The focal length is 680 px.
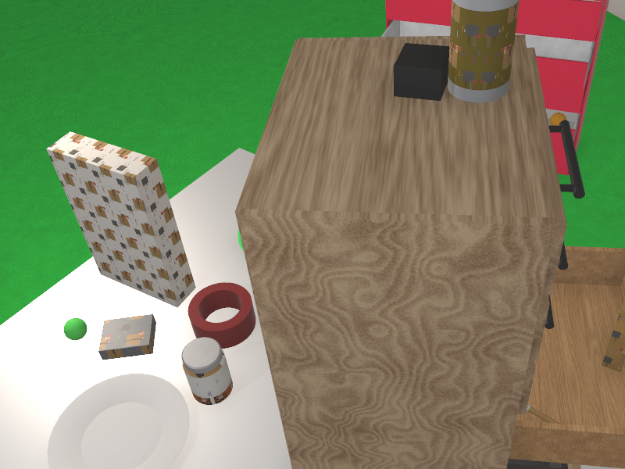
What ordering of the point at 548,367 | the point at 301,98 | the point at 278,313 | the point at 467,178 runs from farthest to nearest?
the point at 548,367
the point at 301,98
the point at 278,313
the point at 467,178

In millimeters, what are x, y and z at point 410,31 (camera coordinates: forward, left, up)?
(2781, -404, 835)

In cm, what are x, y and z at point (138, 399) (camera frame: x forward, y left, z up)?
(110.2, 28.4, -26.8)

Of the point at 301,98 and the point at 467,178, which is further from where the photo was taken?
the point at 301,98

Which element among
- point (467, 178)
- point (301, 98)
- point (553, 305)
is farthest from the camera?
point (553, 305)

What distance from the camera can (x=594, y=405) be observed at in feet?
2.946

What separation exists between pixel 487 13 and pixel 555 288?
54.2 cm

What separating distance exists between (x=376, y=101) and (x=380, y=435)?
0.409 metres

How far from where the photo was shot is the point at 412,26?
2.762m

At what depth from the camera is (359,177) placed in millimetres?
643

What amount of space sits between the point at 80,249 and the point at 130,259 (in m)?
1.612

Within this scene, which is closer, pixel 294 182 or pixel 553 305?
pixel 294 182

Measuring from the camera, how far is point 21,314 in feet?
4.180

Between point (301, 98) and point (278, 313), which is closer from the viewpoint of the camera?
point (278, 313)

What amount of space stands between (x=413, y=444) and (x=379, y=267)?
31.4 cm

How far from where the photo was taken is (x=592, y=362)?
0.948 m

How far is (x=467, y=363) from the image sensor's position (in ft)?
2.352

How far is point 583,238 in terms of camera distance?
2510 mm

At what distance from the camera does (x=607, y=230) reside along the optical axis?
2.528 metres

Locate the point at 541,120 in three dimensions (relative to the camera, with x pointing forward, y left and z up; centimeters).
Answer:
(70.0, -23.8, 11.8)

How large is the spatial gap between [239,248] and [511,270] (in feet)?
2.655

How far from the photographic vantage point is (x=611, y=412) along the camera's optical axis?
34.97 inches

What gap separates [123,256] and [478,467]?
2.360 feet
